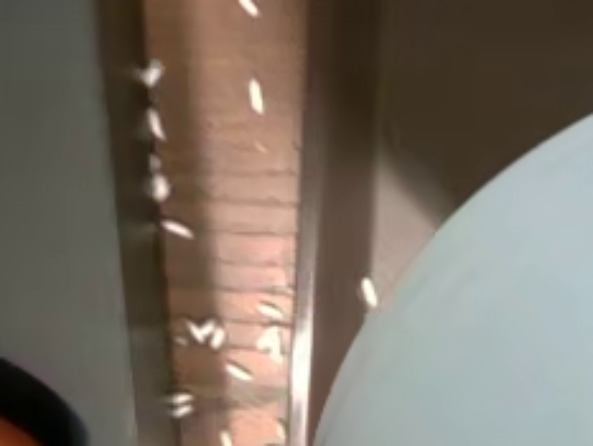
Along the camera's viewing axis, the spot at column 26, row 230 is 20.0 centimeters out.
Relative to the spot at column 520, row 108, the spot at column 108, row 335 is further back by 2.7 centimeters.
Between the spot at column 520, row 108 and the spot at column 189, row 212, the distance is 7.9 centimeters.
The z-distance from the camera to the spot at column 141, row 276 is 19.9 centimeters.
The range from the camera to the spot at column 510, row 24 is 17.2 centimeters.
In this image, the depth of the spot at column 169, row 52 is roughly 18.8 centimeters.
